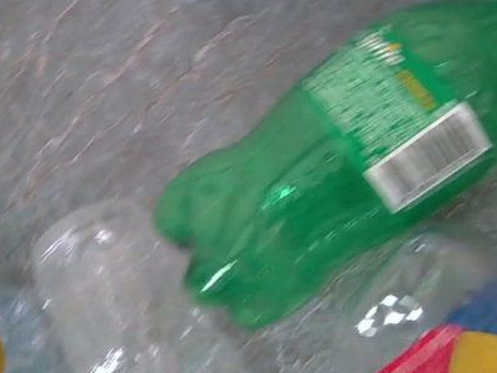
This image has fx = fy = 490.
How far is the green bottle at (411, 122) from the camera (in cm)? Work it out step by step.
Physical span: about 5.5 cm
Endpoints: (352, 41), (462, 191)
Span in pixels = sqrt((462 - 352)^2 + (191 - 41)^2) = 186 px
Depth = focal length * physical span / span in pixels = 490 * 5.5 / 186 = 14.5 cm
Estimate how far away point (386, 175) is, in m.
0.13
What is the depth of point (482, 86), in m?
0.13
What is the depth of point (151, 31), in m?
0.27
